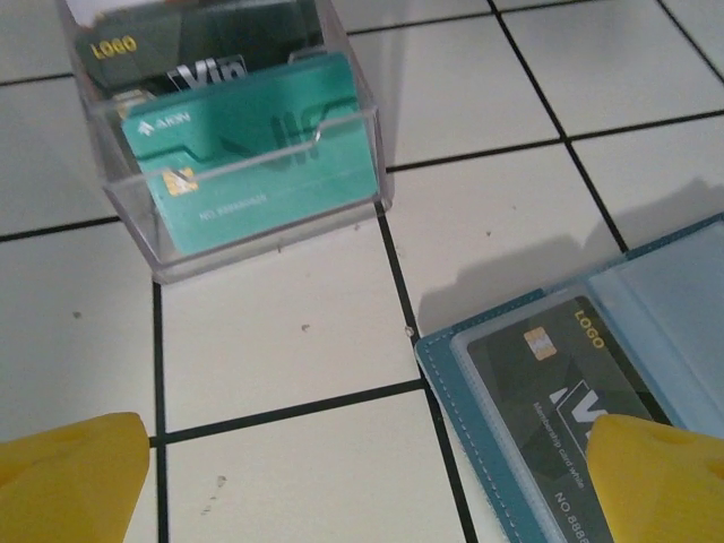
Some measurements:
1. If you traced a finger across the picture starting from its left side, would it hit the dark credit card at (x=554, y=370) after the teal card at (x=187, y=135)?
yes
2. Taking horizontal pixel position as a number rising toward the right, does the teal card at (x=187, y=135) score higher than the dark credit card at (x=554, y=370)?
no
3. Suppose a haze effect is added that grows stronger toward the top of the picture; which of the teal card at (x=187, y=135) or the dark credit card at (x=554, y=370) looks hazier?
the teal card
